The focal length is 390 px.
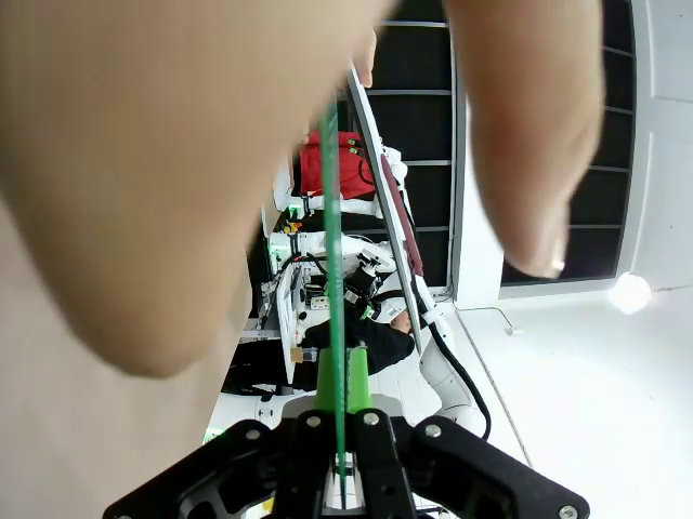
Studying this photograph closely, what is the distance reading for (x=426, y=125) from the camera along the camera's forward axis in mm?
4550

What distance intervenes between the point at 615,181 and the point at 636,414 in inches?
130.83

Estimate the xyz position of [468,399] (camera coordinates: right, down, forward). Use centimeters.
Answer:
(31.2, 34.4, 93.2)

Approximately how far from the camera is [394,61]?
420.1 centimetres

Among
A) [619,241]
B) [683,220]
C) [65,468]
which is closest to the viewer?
[65,468]

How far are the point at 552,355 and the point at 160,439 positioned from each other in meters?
4.660

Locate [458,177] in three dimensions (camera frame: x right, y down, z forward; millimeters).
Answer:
(1384, -1079, 4628)

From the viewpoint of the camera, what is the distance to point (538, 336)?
4.481 meters

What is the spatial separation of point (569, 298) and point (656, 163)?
2390 mm

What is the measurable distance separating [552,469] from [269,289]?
2.865 m

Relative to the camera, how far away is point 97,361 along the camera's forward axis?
322 mm

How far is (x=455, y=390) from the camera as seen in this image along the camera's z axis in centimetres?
95.9

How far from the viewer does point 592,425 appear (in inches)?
122.19

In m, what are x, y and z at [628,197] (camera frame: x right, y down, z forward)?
(4.225, -1.019, 4.752)

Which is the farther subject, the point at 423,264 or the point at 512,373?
the point at 423,264

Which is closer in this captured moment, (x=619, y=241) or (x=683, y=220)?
(x=683, y=220)

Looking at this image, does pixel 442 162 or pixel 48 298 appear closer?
pixel 48 298

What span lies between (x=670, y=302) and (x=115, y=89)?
674.5cm

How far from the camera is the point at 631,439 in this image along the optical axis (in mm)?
2821

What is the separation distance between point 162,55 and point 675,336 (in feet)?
19.694

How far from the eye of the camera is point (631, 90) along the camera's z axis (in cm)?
404.4

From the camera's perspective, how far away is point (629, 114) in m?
4.201

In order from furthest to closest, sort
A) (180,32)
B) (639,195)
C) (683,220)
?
(639,195) > (683,220) > (180,32)
